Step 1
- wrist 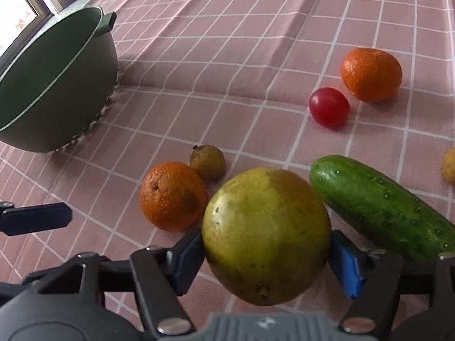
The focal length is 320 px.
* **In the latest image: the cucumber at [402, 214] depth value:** 0.15 m
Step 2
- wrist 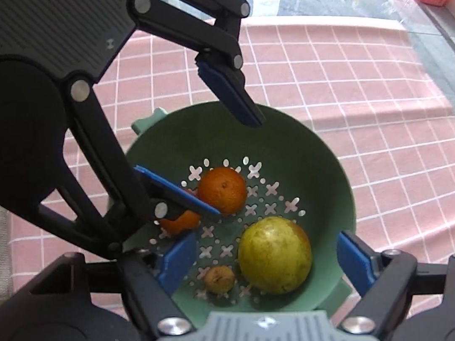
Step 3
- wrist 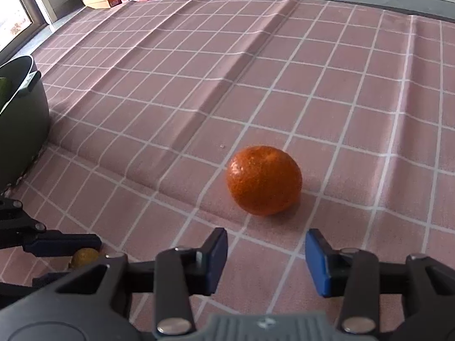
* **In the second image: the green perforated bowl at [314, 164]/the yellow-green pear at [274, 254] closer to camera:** the yellow-green pear
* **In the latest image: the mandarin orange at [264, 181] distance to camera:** 0.18 m
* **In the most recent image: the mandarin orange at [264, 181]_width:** 0.05 m
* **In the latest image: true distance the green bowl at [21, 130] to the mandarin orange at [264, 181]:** 0.26 m
